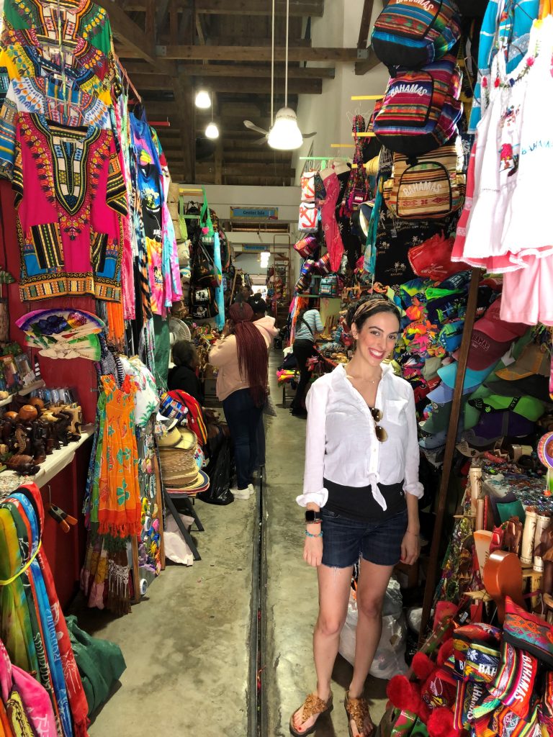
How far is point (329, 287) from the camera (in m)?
6.035
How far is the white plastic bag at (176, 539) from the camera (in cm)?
345.1
